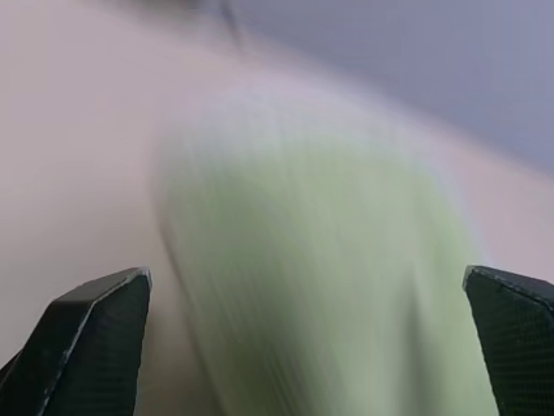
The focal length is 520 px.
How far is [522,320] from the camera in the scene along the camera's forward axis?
82 millimetres

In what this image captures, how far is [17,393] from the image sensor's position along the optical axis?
5.9cm

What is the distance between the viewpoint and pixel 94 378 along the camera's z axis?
2.75 inches

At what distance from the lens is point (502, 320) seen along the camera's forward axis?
0.088 meters

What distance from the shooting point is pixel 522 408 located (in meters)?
0.079

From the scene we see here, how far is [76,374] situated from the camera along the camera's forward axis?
64mm

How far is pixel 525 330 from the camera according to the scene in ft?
0.264

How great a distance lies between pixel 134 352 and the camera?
0.296ft

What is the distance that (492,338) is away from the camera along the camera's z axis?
92mm
